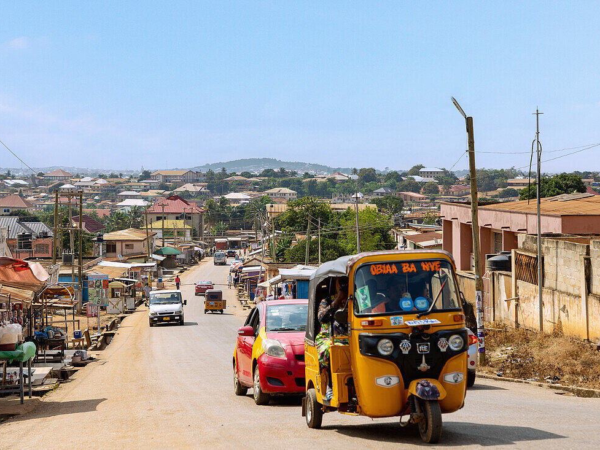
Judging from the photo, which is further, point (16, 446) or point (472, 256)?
point (472, 256)

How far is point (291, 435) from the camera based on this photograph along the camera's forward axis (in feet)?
25.6

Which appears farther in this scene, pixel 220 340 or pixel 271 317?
pixel 220 340

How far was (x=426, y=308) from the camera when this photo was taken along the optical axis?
7102mm

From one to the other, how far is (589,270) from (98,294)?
33.9 metres

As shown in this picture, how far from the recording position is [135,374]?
1743cm

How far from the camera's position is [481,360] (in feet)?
53.9

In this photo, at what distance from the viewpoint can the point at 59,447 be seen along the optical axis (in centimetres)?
822

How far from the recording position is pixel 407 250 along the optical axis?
7.71 meters

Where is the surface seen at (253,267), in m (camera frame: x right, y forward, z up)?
(-4.72, 66.89, -4.29)

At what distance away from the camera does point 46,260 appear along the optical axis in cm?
6309

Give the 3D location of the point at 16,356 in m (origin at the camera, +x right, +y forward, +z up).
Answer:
(-5.17, 12.08, -2.41)

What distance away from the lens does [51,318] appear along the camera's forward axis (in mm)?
37001

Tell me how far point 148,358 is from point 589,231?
17593 millimetres

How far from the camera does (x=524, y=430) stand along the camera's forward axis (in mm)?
7424

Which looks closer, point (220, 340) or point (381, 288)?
point (381, 288)

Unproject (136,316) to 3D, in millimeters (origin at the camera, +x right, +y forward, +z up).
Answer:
(-11043, 44557, -6165)

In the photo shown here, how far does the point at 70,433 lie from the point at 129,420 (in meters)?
0.96

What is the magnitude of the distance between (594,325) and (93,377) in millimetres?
13127

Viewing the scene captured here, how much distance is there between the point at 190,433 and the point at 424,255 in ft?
12.5

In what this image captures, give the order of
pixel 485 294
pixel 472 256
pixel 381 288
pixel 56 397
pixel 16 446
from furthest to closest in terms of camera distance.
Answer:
pixel 472 256
pixel 485 294
pixel 56 397
pixel 16 446
pixel 381 288

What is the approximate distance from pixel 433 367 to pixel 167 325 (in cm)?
3144

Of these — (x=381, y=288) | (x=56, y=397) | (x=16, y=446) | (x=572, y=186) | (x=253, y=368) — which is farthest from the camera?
(x=572, y=186)
